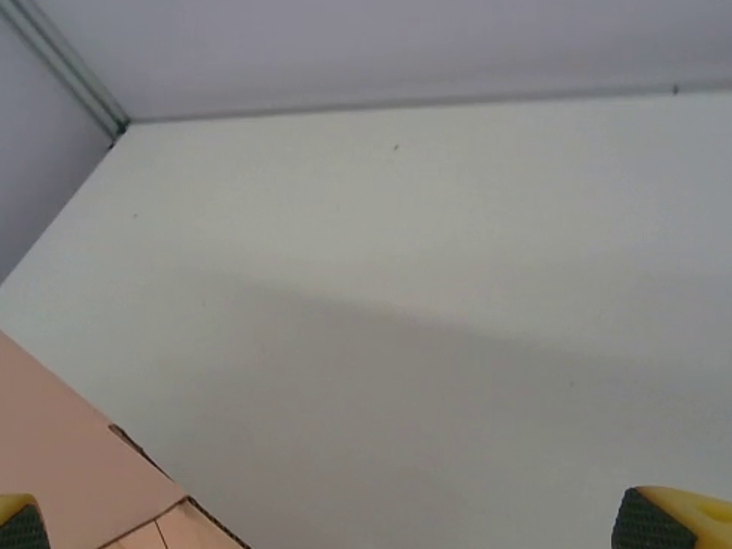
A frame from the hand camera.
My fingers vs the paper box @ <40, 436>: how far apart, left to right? Left: 0.098 metres.
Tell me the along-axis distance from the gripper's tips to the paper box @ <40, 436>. About 0.086 metres.
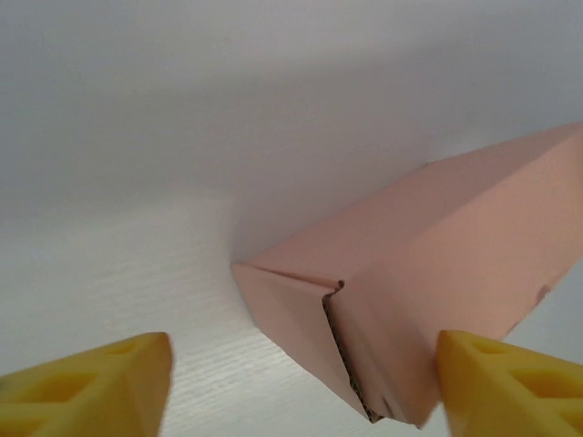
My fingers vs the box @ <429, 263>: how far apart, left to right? Right: 0.037 metres.
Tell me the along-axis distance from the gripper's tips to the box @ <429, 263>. About 0.016 metres.
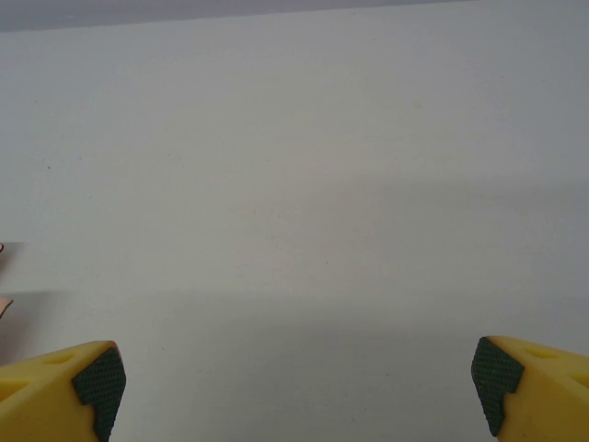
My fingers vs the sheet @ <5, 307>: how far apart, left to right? Left: 0.140 metres.
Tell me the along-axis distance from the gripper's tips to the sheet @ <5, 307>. About 0.065 metres.
